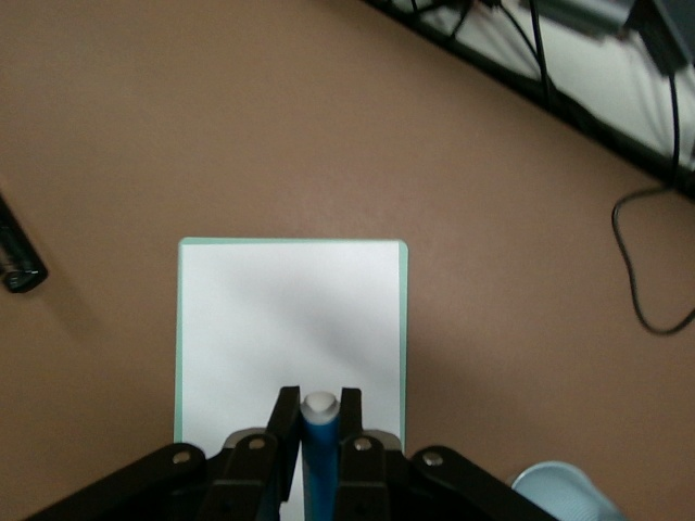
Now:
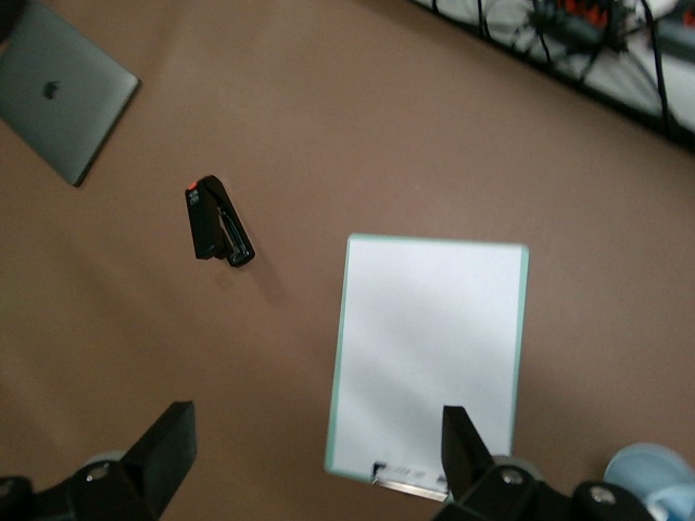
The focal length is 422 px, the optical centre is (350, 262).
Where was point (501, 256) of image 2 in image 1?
[375, 255]
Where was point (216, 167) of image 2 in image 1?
out of view
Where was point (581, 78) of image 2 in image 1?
[452, 34]
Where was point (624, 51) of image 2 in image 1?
[498, 6]
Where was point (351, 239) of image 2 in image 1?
[183, 244]
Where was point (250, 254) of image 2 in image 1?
[40, 274]
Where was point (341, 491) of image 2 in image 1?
out of view
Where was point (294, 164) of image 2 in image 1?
[98, 145]
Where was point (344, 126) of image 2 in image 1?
[165, 92]
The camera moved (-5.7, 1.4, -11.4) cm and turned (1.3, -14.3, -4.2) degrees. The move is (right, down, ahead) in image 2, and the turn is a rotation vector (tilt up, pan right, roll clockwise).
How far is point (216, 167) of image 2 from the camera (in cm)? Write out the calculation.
In image 1: out of view, so can't triangulate
Depth ≈ 62.4 cm
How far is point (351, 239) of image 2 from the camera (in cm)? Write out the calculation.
In image 1: (183, 244)
Lens distortion: small
Corrected for the turn = (183, 244) rotated by (-1.3, 14.3, 4.2) degrees = (297, 247)
Parallax in x = 297 - 351 = -54 px
Pixels from centre = 297 - 350 = -53 px
Depth = (focal length · move right - pixels from centre · move ahead) / parallax = (422 · (-5.7) - (-53) · (-11.4)) / (-54) = (-2405.4 - 604.2) / (-54) = -3009.6 / (-54) = 55.7 cm
